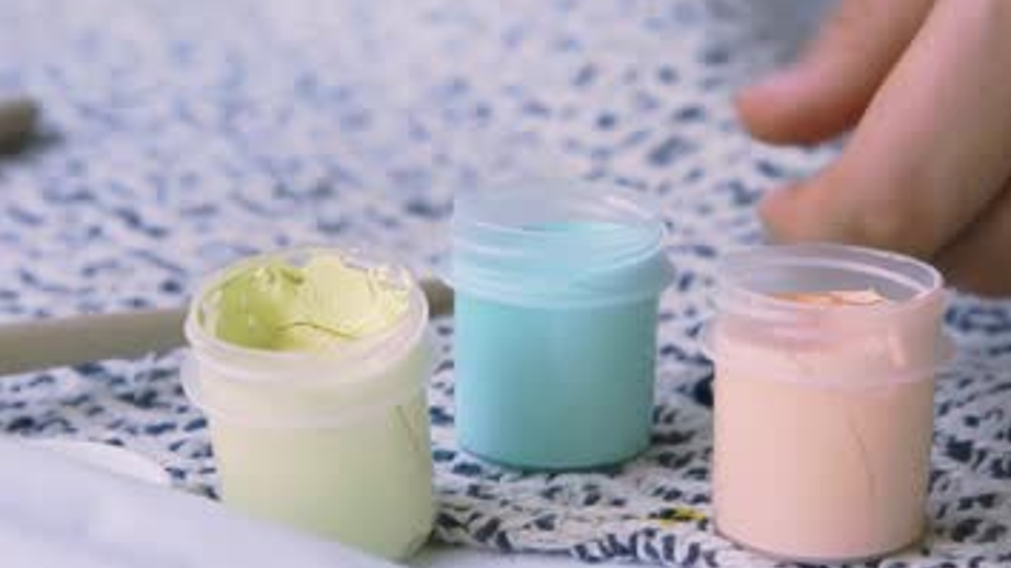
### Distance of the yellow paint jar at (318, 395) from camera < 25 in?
Yep.

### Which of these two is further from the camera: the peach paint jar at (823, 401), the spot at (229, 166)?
Farther: the spot at (229, 166)

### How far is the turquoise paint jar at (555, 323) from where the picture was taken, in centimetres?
37.1 cm.

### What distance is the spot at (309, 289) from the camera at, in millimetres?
361 mm.

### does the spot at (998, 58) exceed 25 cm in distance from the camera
Yep.

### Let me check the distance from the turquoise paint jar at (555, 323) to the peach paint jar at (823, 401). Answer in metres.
Around 0.043 m.

